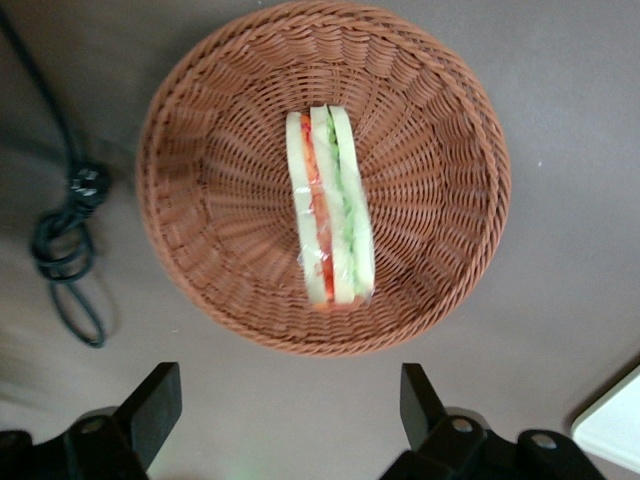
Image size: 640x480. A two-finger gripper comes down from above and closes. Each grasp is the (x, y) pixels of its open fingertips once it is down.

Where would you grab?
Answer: [[292, 250], [383, 239]]

